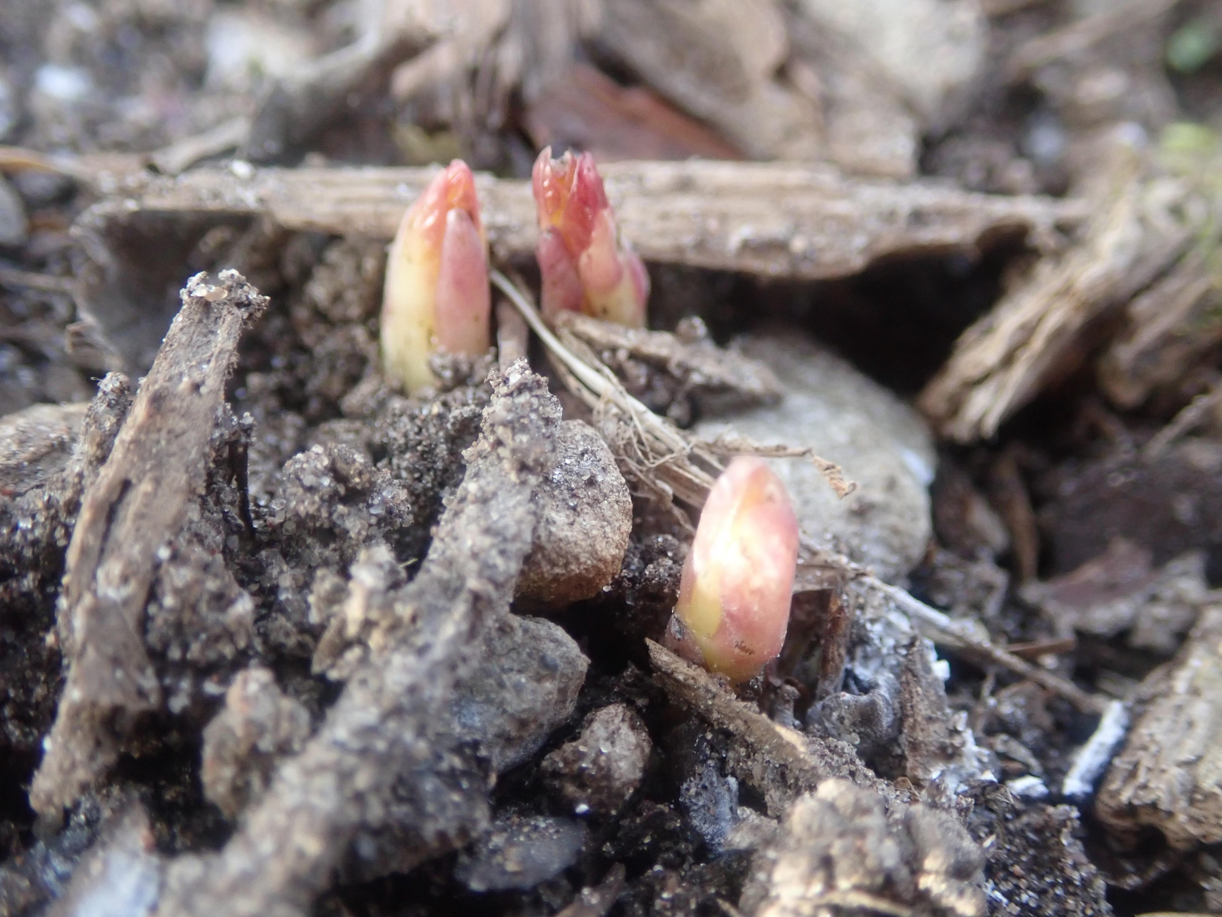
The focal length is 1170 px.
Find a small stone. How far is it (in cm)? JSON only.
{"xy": [847, 443], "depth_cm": 9.2}
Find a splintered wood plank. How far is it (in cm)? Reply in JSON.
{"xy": [645, 212], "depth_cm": 9.5}
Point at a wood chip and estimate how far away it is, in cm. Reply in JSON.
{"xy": [1057, 307], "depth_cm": 9.8}
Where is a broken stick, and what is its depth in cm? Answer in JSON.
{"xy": [137, 539], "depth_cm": 6.2}
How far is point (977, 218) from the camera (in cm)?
10.0
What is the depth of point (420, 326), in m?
0.084
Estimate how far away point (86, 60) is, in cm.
12.1
